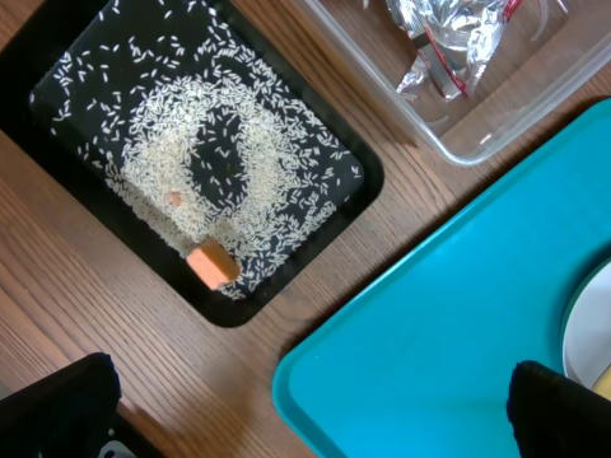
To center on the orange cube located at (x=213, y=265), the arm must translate left.
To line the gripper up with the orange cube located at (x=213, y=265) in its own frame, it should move 3 inches to the left and 4 inches down.
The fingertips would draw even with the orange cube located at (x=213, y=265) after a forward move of 8 inches.
